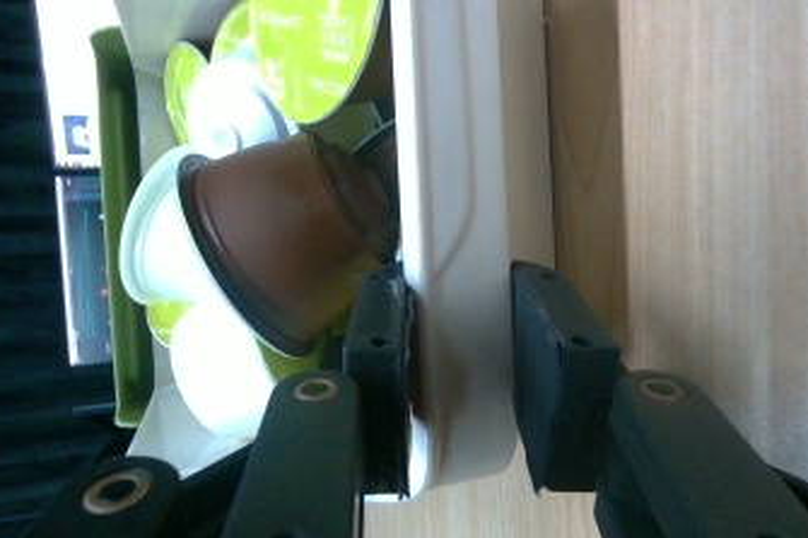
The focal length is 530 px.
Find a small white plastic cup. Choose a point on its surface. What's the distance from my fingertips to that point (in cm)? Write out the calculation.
Where the fingertips would meet: at (454, 324), depth ≈ 11.4 cm
Small white plastic cup: at (162, 271), depth ≈ 13.9 cm
Ahead = object depth − fingertip depth = 13.9 − 11.4 = 2.5 cm
Right of the fingertips ≈ -7.6 cm
Down from the fingertips ≈ -1.2 cm
Distance = √(ahead² + right² + down²) = √(2.5² + (-7.6)² + (-1.2)²) = 8.1 cm
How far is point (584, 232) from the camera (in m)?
0.132
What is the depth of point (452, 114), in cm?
8.4
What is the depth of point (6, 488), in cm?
192.7
